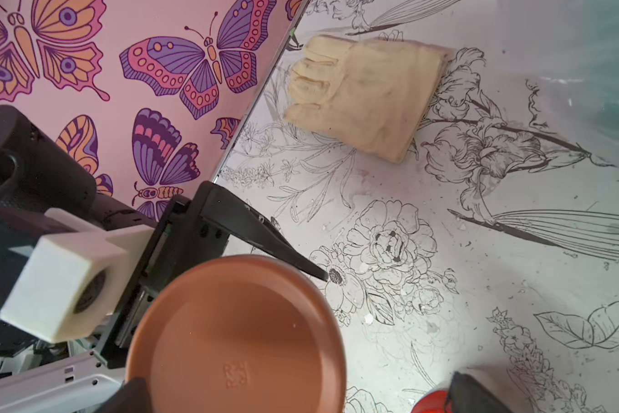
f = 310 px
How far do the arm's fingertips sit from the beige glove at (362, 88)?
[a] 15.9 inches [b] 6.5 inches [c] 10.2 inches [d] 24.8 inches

[a] 15.9 inches

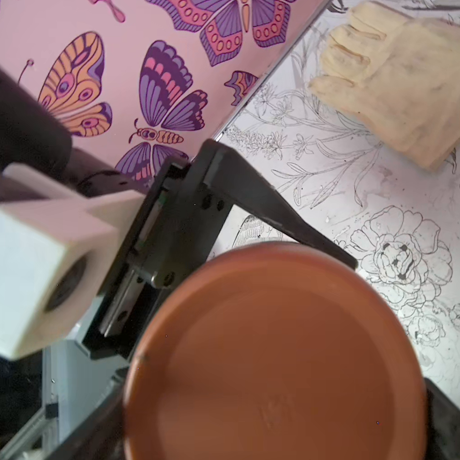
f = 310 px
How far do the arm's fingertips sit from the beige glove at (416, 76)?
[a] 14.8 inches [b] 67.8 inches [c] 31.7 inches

[a] 14.8 inches

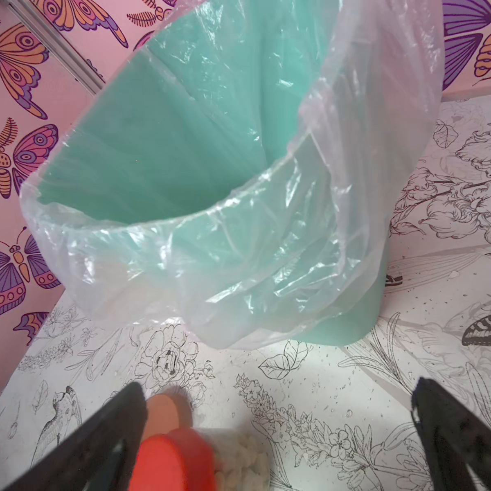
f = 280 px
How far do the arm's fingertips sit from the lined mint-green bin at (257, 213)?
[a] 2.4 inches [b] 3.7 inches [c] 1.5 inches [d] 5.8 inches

[a] 2.4 inches

